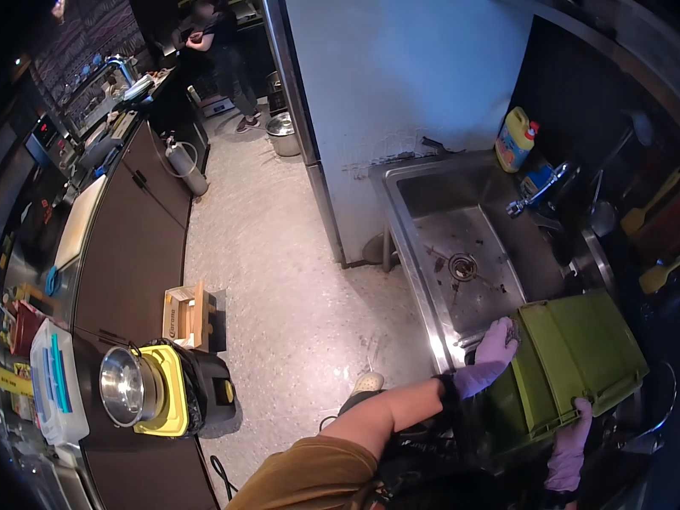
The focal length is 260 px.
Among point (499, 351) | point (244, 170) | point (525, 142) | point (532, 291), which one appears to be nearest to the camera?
point (499, 351)

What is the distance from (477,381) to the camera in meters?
0.363

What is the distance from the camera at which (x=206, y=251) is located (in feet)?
5.380

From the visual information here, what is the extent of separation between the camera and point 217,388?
3.720ft

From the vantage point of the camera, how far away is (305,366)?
1.271 metres

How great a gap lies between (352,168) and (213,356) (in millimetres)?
1196

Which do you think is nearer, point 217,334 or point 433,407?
point 433,407

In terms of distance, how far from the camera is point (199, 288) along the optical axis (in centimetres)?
121.5

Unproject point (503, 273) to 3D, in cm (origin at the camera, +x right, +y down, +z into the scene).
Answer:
(61.3, 6.7, 84.5)

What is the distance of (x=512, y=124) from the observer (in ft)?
2.072

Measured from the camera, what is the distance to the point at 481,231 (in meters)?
0.937

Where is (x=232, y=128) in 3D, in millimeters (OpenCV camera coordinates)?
(-1138, -1303, 2328)

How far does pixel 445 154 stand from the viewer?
0.822 m

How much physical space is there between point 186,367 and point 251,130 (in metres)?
2.002

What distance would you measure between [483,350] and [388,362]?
0.895 metres

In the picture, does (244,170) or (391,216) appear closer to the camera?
(391,216)

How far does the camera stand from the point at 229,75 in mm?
1622

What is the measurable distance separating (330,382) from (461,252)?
0.901 m

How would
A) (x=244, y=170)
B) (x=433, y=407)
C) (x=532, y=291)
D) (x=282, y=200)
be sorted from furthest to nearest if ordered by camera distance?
(x=244, y=170), (x=282, y=200), (x=532, y=291), (x=433, y=407)

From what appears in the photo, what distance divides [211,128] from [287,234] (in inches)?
72.24

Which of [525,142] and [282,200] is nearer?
[525,142]

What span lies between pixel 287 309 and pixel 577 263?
1.356 meters

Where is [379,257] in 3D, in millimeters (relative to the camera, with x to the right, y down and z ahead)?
(204, 15, 1356)
